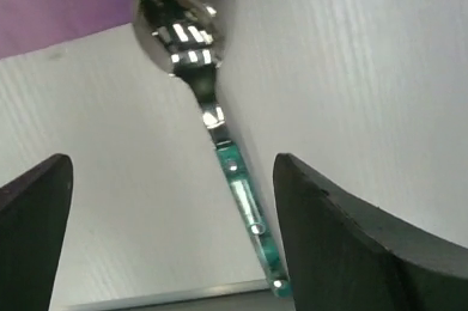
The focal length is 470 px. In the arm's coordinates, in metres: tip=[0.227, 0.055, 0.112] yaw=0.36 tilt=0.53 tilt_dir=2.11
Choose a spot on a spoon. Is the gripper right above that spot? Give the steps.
Spoon: at (178, 32)
Going straight down, the gripper lands at: (191, 79)
Offset right in the image ≈ -0.006 m
Offset up in the image ≈ 0.024 m
Image right, in the arm's axes = (cos(yaw), sin(yaw)) = (cos(0.36), sin(0.36)) = (0.936, 0.352)
Image up, in the arm's axes = (-sin(yaw), cos(yaw)) = (-0.352, 0.936)
Move = offset right × image right + offset up × image up = -0.006 × (0.936, 0.352) + 0.024 × (-0.352, 0.936) = (-0.014, 0.020) m
Goal = tip + move = (0.227, 0.055) + (-0.014, 0.020) = (0.213, 0.075) m
Distance to move = √((-0.014)² + 0.020²) = 0.024 m
Lined up (within 0.02 m)? 0.024 ≥ 0.02, so no
